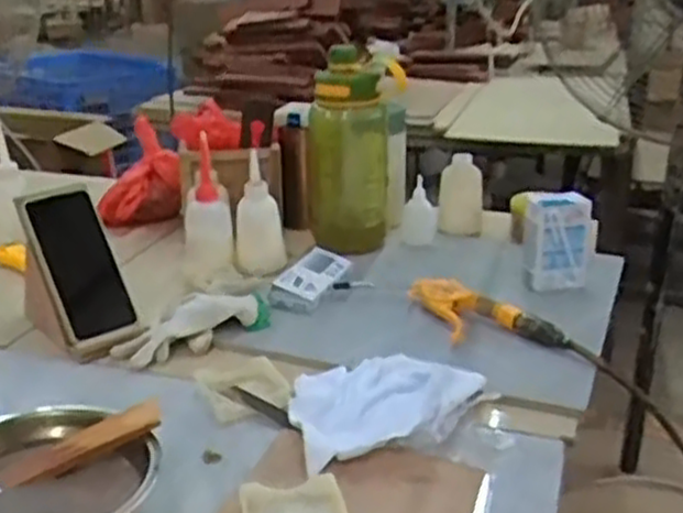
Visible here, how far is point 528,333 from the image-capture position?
0.91 meters

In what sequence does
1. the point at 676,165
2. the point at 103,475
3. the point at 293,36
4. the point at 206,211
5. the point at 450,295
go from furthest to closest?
the point at 293,36
the point at 676,165
the point at 206,211
the point at 450,295
the point at 103,475

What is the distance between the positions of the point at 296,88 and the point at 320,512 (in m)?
1.63

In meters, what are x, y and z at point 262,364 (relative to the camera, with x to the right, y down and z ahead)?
(-0.080, 0.110, 0.858)

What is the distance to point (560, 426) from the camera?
0.79m

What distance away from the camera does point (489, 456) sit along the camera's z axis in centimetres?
72.9

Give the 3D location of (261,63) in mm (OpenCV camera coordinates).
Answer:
(-228, -548, 2398)

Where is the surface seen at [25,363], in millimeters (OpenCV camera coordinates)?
(-337, 114, 893)

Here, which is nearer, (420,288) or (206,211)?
(420,288)

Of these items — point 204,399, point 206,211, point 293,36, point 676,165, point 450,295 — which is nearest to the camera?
point 204,399

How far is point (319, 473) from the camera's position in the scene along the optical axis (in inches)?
27.07

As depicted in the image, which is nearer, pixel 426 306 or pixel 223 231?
pixel 426 306

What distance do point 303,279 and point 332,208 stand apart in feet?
0.65

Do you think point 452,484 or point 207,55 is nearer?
point 452,484

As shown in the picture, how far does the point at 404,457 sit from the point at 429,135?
1508 mm

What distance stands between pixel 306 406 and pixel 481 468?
0.16 metres

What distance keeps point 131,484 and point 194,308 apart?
0.976 feet

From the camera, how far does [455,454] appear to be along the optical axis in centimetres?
73.5

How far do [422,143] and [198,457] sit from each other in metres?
1.61

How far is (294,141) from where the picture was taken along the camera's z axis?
123.8 centimetres

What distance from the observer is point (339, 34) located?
2368mm

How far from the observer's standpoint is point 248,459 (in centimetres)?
73.2

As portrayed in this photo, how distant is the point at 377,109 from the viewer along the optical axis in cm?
111.5
